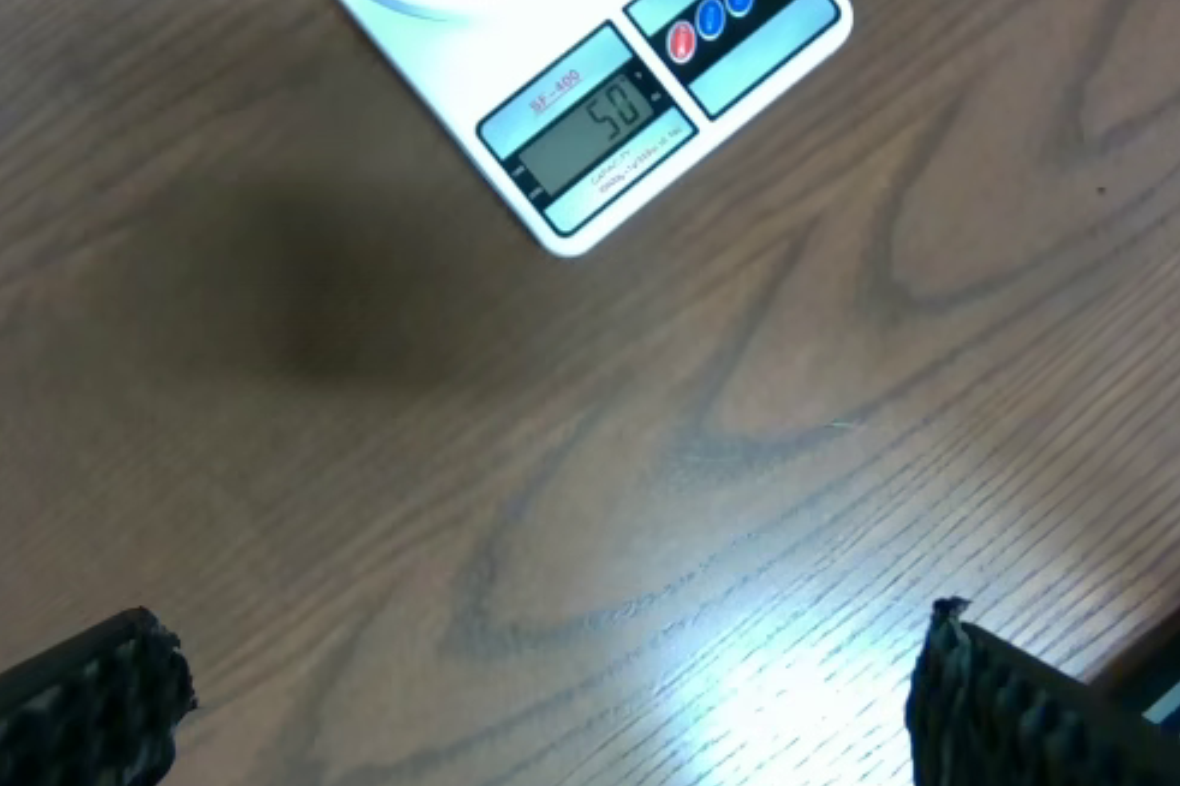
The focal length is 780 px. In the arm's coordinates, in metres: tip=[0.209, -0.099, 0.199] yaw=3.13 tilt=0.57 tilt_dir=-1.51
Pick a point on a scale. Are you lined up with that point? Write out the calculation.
Scale: pixel (590, 63)
Where the gripper would land: (574, 540)
Error right in the picture ≈ 0.005 m
Error up in the picture ≈ 0.181 m
Picture right, in the arm's axes = (cos(yaw), sin(yaw)) = (cos(3.13), sin(3.13)) = (-1.000, 0.012)
Picture up, in the arm's axes = (-sin(yaw), cos(yaw)) = (-0.012, -1.000)
Move = error right × picture right + error up × picture up = 0.005 × (-1.000, 0.012) + 0.181 × (-0.012, -1.000) = (-0.007, -0.181) m
Target = tip + move = (0.209, -0.099) + (-0.007, -0.181) = (0.202, -0.280) m
Distance to move = √((-0.007)² + (-0.181)²) = 0.181 m
Lined up (within 0.02 m)? 0.181 ≥ 0.02, so no
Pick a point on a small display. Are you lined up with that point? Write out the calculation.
Small display: pixel (611, 114)
Where the gripper would land: (574, 540)
Error right in the picture ≈ 0.013 m
Error up in the picture ≈ 0.162 m
Picture right, in the arm's axes = (cos(yaw), sin(yaw)) = (cos(3.13), sin(3.13)) = (-1.000, 0.012)
Picture up, in the arm's axes = (-sin(yaw), cos(yaw)) = (-0.012, -1.000)
Move = error right × picture right + error up × picture up = 0.013 × (-1.000, 0.012) + 0.162 × (-0.012, -1.000) = (-0.015, -0.162) m
Target = tip + move = (0.209, -0.099) + (-0.015, -0.162) = (0.194, -0.261) m
Distance to move = √((-0.015)² + (-0.162)²) = 0.163 m
Lined up (within 0.02 m)? 0.163 ≥ 0.02, so no
